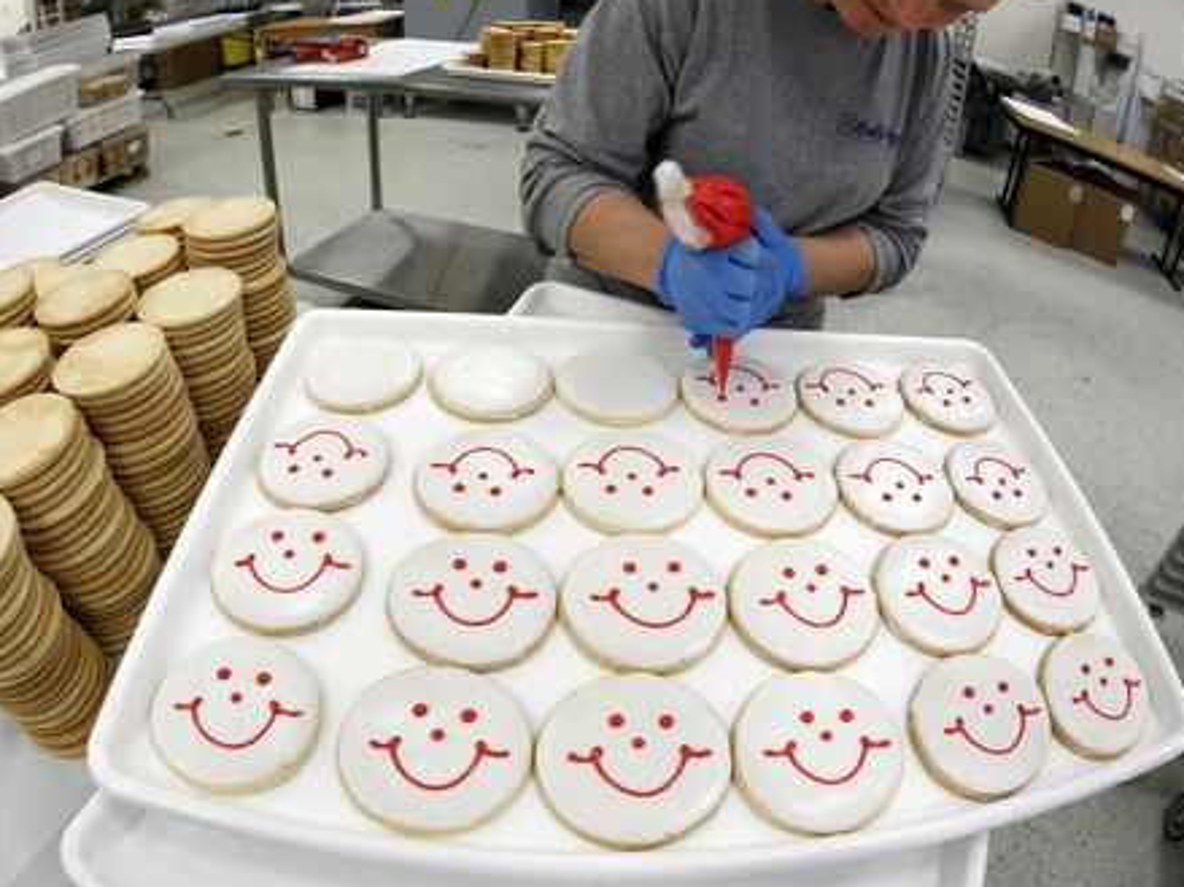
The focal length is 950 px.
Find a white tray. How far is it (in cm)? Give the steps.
Pixel: (559, 659)
Edge pixels: (146, 618), (1150, 626)
Size in the image = √((1150 - 146)² + (626 - 618)²) = 1004 px
Actual size ≈ 70.8 cm
Depth = focal length × actual size / size in the image = 950 × 70.8 / 1004 = 67.0 cm
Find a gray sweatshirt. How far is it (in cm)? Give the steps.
Pixel: (740, 103)
Edge pixels: (556, 76), (939, 130)
Size in the image = √((939 - 556)² + (130 - 76)²) = 387 px
Actual size ≈ 42.5 cm
Depth = focal length × actual size / size in the image = 950 × 42.5 / 387 = 104.3 cm
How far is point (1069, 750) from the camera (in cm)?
66.2
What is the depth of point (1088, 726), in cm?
66.3
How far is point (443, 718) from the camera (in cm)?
62.8
